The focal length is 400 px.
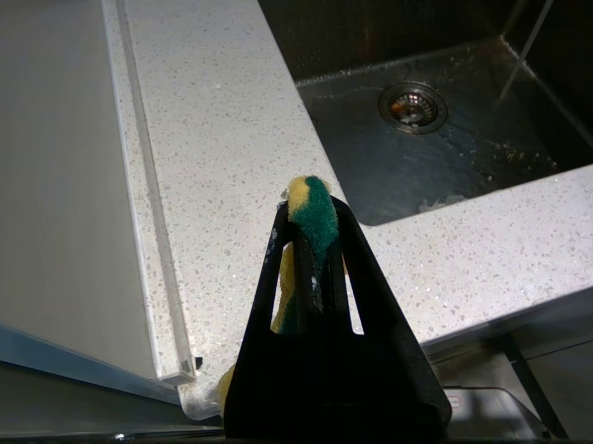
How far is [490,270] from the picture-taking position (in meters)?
0.333

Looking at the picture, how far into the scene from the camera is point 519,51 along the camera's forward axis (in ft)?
2.526

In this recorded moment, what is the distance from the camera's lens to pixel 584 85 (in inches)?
25.00

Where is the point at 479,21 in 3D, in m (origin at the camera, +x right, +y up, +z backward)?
(0.334, 0.369, -0.752)

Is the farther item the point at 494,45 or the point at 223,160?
the point at 494,45

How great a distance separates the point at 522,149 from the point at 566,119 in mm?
93

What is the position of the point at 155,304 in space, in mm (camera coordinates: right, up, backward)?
(-96, -56, -266)

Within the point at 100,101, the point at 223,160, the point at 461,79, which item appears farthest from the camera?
the point at 461,79

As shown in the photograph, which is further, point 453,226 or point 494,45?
point 494,45

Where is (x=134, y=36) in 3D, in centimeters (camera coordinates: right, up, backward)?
(-18.4, 21.2, -44.9)

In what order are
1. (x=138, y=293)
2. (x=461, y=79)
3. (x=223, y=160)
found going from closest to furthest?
(x=138, y=293), (x=223, y=160), (x=461, y=79)

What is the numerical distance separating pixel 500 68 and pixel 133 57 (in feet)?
2.159

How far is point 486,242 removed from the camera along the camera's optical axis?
0.346m

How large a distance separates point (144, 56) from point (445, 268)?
14.89 inches

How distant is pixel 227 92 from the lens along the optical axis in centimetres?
41.9

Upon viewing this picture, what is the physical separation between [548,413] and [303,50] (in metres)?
0.983

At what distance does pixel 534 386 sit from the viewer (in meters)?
1.003

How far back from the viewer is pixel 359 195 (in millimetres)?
619

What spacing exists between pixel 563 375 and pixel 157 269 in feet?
3.347

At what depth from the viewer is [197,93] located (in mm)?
415

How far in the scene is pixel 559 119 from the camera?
0.691 meters

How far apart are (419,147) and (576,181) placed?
1.014 ft

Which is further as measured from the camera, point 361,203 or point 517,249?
point 361,203
